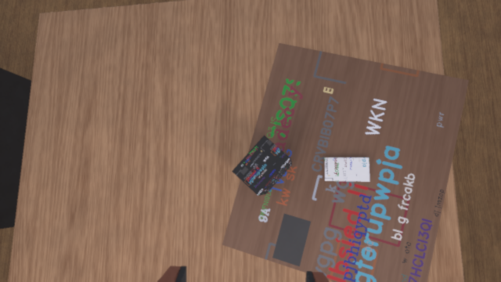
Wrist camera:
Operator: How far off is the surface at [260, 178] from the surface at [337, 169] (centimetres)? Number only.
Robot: 15.1
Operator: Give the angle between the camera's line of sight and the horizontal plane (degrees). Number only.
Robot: 78
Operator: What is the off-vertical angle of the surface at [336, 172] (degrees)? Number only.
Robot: 90
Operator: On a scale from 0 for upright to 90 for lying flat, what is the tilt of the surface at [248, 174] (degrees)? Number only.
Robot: 90
